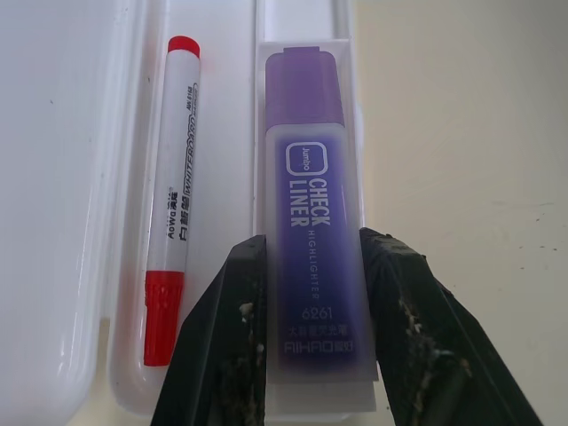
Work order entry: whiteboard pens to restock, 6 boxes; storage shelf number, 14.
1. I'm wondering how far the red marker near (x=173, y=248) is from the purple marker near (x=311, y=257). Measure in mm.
72 mm
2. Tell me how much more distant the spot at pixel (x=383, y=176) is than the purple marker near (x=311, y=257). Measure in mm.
64 mm
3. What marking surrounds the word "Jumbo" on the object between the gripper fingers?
A white rounded outline
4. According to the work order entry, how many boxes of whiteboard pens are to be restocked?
6 boxes
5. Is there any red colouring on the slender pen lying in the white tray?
Yes, there is.
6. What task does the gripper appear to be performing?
The gripper appears to be picking up or placing a highlighter at a white tray.
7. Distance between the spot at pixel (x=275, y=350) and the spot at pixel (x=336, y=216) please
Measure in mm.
34 mm
